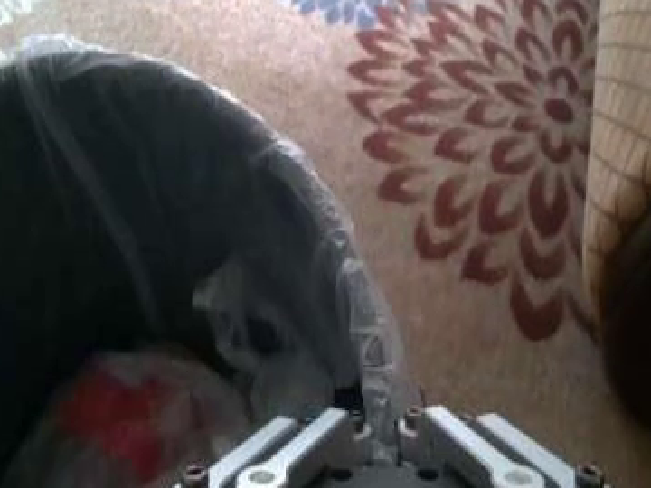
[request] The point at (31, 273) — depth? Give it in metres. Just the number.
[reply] 0.255
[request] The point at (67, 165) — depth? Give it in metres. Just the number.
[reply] 0.244
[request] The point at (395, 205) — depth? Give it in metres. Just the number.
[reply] 0.649
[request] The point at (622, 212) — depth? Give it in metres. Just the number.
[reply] 0.453
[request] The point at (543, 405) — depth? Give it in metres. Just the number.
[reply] 0.535
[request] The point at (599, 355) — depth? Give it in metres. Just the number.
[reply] 0.567
